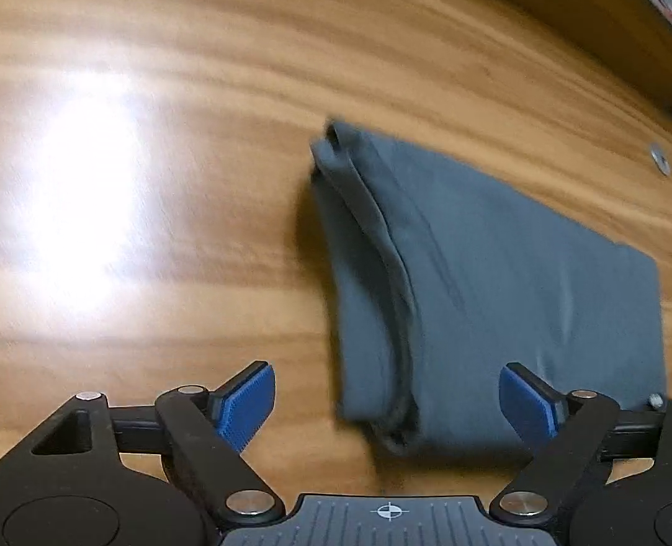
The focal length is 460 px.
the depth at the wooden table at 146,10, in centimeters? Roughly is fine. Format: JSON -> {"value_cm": 23}
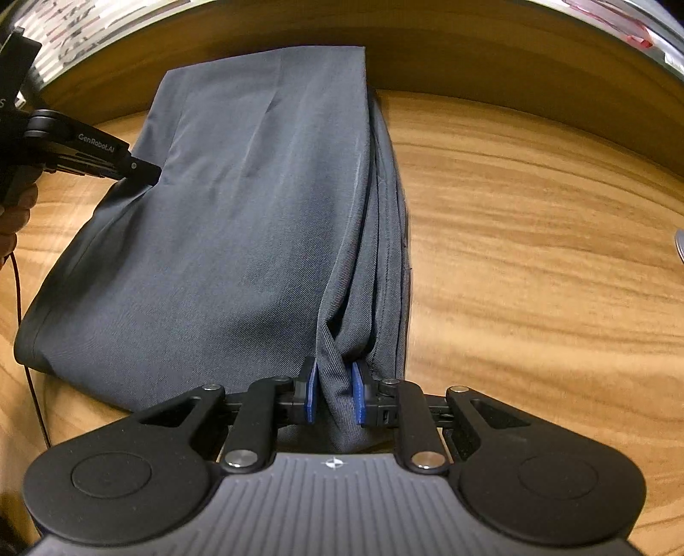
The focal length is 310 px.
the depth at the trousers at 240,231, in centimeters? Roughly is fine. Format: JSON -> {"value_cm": 18}
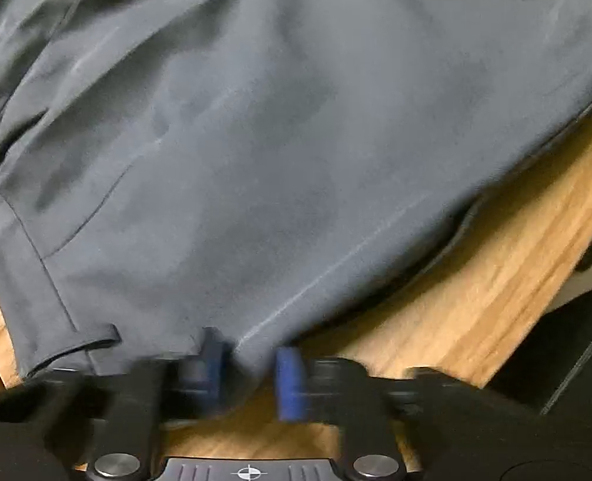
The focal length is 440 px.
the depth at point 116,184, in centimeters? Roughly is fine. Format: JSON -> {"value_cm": 19}
